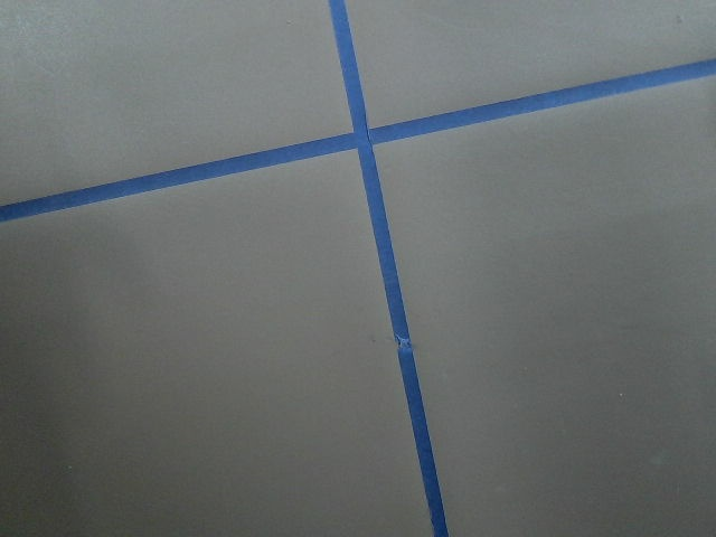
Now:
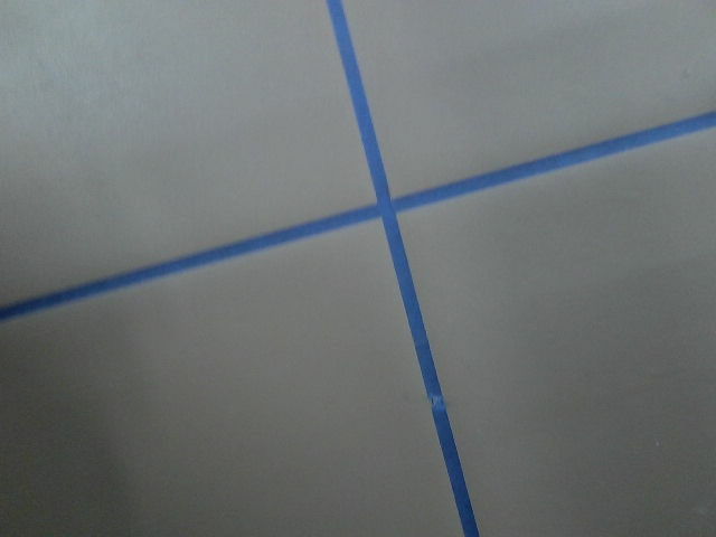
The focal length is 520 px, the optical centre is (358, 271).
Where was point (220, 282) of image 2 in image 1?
[179, 207]
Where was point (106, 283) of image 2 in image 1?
[51, 202]
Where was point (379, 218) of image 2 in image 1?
[355, 149]
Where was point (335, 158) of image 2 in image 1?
[311, 79]
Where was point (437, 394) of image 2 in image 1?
[405, 336]
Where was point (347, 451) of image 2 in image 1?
[307, 392]
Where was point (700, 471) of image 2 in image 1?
[659, 423]
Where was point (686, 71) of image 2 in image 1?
[679, 16]
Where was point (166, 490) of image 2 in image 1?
[110, 428]
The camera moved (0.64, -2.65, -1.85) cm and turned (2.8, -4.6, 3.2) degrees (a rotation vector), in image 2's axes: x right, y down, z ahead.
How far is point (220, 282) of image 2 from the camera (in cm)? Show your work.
Same point in image 1: (179, 207)
Lens distortion: small
Without the rotation = (179, 207) rotated by (-2.8, 4.6, -3.2) degrees = (223, 243)
Disparity in y = 243 - 282 = -39 px
Pixels from centre = 243 - 271 = -28 px
Depth = (focal length * move down - pixels from centre * move ahead) / disparity = (520 * (-2.65) - (-28) * (-1.85)) / (-39) = (-1378 - 51.8) / (-39) = -1429.8 / (-39) = 36.7 cm
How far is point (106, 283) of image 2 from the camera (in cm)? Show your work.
Same point in image 1: (51, 202)
Lens distortion: small
Without the rotation = (51, 202) rotated by (-2.8, 4.6, -3.2) degrees = (104, 245)
Disparity in y = 245 - 283 = -38 px
Pixels from centre = 245 - 271 = -26 px
Depth = (focal length * move down - pixels from centre * move ahead) / disparity = (520 * (-2.65) - (-26) * (-1.85)) / (-38) = (-1378 - 48.1) / (-38) = -1426.1 / (-38) = 37.5 cm
